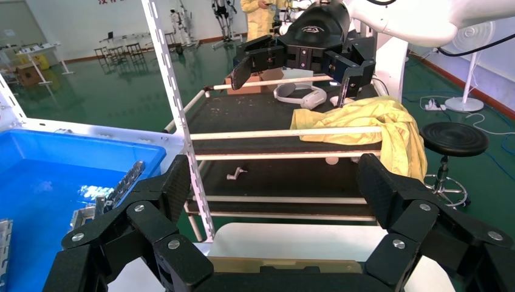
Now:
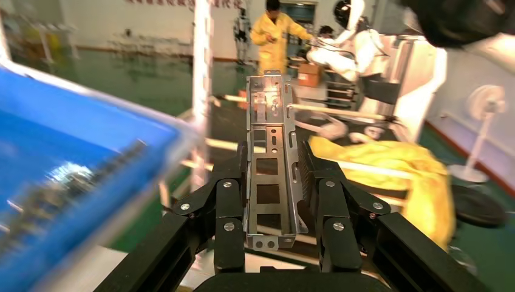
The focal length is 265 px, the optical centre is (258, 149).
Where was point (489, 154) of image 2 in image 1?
[485, 82]
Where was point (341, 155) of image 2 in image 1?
[321, 122]
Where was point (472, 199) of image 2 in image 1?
[455, 133]
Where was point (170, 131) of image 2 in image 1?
[158, 150]
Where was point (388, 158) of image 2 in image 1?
[360, 117]
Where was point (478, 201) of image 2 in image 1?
[460, 133]
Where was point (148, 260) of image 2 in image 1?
on the gripper
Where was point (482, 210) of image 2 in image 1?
[463, 141]
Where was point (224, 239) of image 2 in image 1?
on the gripper
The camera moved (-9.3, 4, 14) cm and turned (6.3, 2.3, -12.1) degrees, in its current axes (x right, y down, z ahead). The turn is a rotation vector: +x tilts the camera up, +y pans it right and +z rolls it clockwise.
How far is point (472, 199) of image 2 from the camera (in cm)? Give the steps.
Same point in image 1: (455, 133)
Lens distortion: small
Corrected for the turn = (455, 133) rotated by (-6.3, -2.3, 12.1) degrees = (436, 202)
Parallax in x = 436 − 472 = -36 px
Pixels from centre = 436 − 258 = 178 px
Depth = (focal length × move right − pixels from centre × move ahead) ÷ parallax = (265 × (-9.3) − 178 × 14) ÷ (-36) = (-2464.5 − 2492) ÷ (-36) = -4956.5 ÷ (-36) = 137.7 cm
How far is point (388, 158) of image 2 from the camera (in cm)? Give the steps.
Same point in image 1: (360, 117)
Lens distortion: small
Corrected for the turn = (360, 117) rotated by (-6.3, -2.3, 12.1) degrees = (349, 167)
Parallax in x = 349 − 388 = -39 px
Pixels from centre = 349 − 258 = 91 px
Depth = (focal length × move right − pixels from centre × move ahead) ÷ parallax = (265 × (-9.3) − 91 × 14) ÷ (-39) = (-2464.5 − 1274) ÷ (-39) = -3738.5 ÷ (-39) = 95.9 cm
